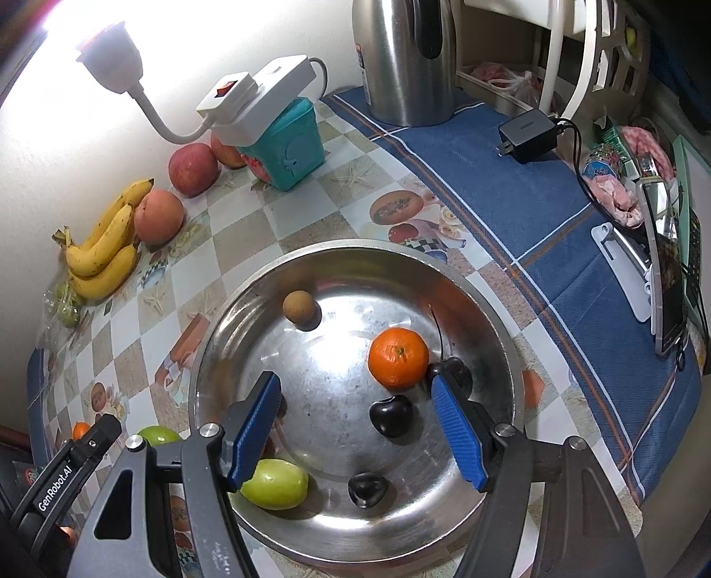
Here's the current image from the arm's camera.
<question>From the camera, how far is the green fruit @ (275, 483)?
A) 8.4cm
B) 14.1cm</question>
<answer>B</answer>
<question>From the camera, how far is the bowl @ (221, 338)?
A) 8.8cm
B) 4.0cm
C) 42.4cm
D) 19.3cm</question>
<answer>D</answer>
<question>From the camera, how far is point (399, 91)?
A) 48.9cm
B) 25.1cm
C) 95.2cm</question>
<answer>B</answer>
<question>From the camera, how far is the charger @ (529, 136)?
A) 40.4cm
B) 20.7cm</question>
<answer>B</answer>
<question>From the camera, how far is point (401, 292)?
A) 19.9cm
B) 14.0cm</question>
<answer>A</answer>
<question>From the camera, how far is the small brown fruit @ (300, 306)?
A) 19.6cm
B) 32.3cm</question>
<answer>A</answer>
